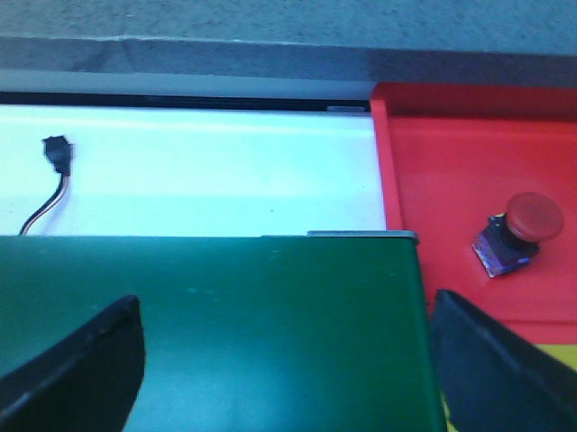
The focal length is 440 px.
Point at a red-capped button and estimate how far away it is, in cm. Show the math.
Pixel: (535, 220)
Opposite edges: (535, 193), (535, 242)
Apparent span = 242 - 193 = 49 px
True span ≈ 3.6 cm
Distance from the camera = focal length * true span / apparent span = 440 * 3.6 / 49 = 32.3 cm
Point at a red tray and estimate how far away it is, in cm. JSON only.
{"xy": [463, 148], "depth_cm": 43.1}
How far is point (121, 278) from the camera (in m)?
0.29
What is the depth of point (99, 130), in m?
0.44
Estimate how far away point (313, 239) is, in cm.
30.7
